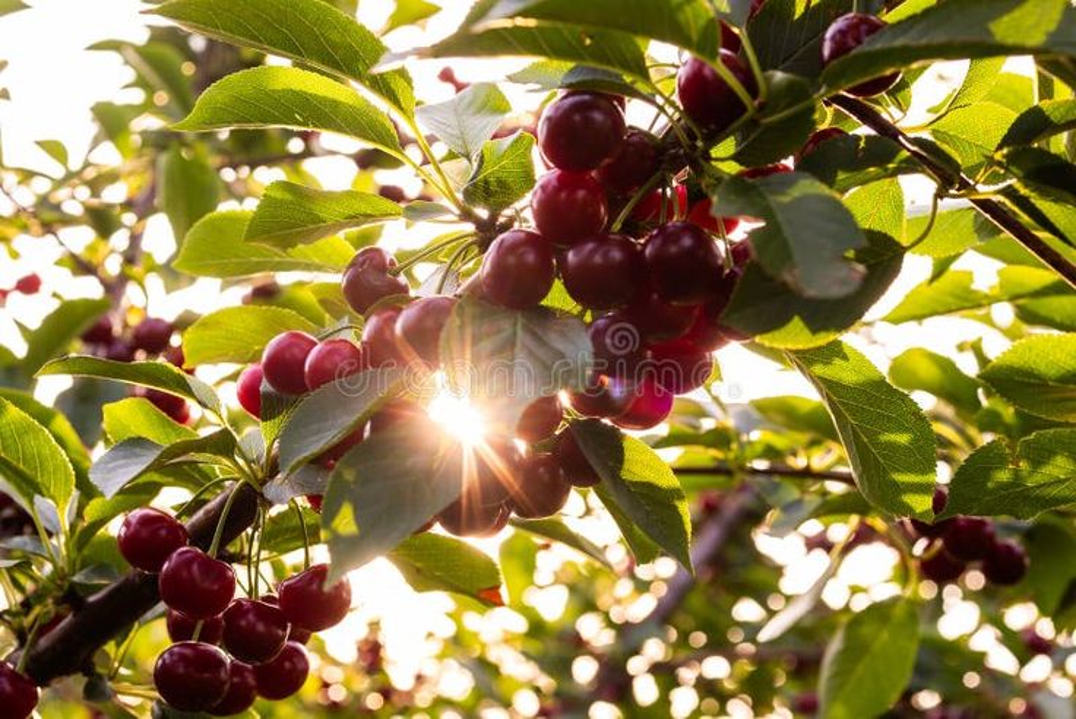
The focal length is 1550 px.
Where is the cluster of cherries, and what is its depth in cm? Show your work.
Pixel: (227, 621)
Edge pixels: (119, 542), (306, 677)
Size in the image = √((306 − 119)² + (677 − 542)²) = 231 px
Real size ≈ 6.4 cm
Depth = focal length × real size / size in the image = 1550 × 6.4 / 231 = 42.9 cm
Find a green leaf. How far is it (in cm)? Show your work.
Pixel: (290, 107)
Edge pixels: (199, 98), (386, 116)
Size in the image = √((386 − 199)² + (116 − 98)²) = 188 px
Real size ≈ 5.0 cm
Depth = focal length × real size / size in the image = 1550 × 5.0 / 188 = 41.2 cm
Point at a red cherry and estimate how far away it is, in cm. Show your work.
Pixel: (603, 271)
Edge pixels: (563, 279), (642, 260)
Size in the image = √((642 − 563)² + (279 − 260)²) = 81 px
Real size ≈ 1.9 cm
Depth = focal length × real size / size in the image = 1550 × 1.9 / 81 = 36.4 cm
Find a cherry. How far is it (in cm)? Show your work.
Pixel: (581, 132)
Edge pixels: (538, 145), (623, 117)
Size in the image = √((623 − 538)² + (145 − 117)²) = 89 px
Real size ≈ 2.1 cm
Depth = focal length × real size / size in the image = 1550 × 2.1 / 89 = 36.6 cm
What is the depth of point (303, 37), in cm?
39.8
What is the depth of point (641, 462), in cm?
39.9
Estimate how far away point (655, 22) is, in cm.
32.8
